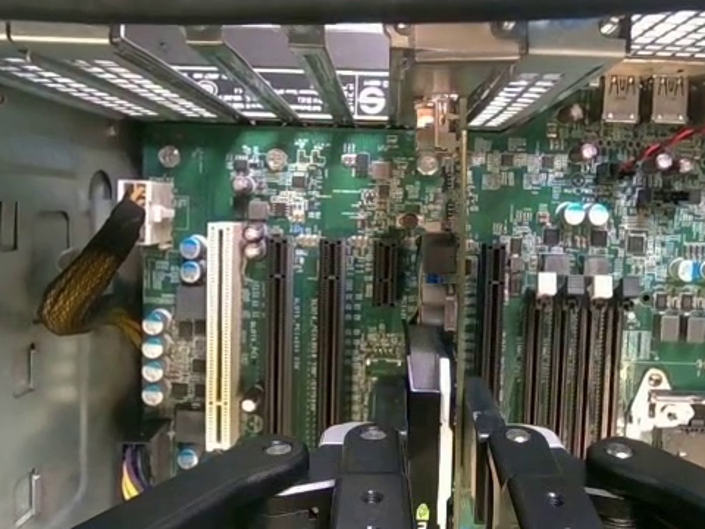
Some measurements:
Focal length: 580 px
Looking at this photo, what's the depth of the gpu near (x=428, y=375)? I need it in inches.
6 in
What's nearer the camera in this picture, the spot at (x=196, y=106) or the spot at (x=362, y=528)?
the spot at (x=362, y=528)
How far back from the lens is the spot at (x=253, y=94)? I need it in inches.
7 in
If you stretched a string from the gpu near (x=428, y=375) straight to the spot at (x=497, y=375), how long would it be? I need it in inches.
3 in
